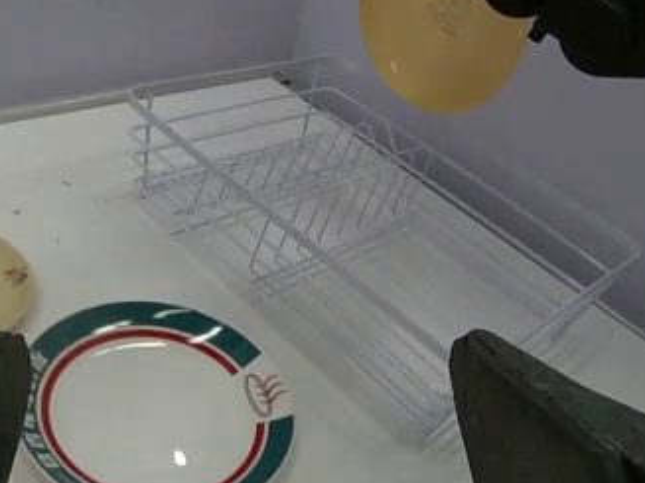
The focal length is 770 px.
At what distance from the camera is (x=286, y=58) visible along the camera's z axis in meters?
1.126

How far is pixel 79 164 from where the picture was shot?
767 millimetres

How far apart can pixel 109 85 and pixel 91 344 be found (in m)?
0.441

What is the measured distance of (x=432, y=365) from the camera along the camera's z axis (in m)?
0.685

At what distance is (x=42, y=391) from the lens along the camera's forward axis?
519mm

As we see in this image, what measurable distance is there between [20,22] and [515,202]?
593 millimetres

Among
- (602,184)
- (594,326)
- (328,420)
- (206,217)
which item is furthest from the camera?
(602,184)

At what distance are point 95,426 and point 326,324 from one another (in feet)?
0.775

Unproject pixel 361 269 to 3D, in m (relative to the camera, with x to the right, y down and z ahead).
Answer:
(0.038, 0.028, 0.770)

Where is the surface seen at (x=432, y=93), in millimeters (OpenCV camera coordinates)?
(105, -142, 752)

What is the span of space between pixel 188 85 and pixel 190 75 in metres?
0.030

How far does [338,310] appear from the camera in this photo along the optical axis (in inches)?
27.82

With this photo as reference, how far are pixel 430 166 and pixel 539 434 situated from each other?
2.995ft

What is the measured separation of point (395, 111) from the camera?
40.33 inches

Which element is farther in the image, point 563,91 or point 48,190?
point 563,91

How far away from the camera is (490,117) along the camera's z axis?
0.938 m

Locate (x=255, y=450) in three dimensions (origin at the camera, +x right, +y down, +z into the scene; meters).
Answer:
(-0.048, 0.148, 0.542)

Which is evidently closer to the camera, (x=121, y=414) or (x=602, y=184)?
(x=121, y=414)

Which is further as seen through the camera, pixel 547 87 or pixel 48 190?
pixel 547 87

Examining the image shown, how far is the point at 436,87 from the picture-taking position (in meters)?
0.751

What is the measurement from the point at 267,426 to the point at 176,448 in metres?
0.070

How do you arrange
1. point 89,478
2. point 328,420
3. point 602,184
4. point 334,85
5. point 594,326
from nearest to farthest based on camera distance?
point 89,478
point 328,420
point 594,326
point 602,184
point 334,85

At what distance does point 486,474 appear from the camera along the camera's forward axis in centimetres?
13.1
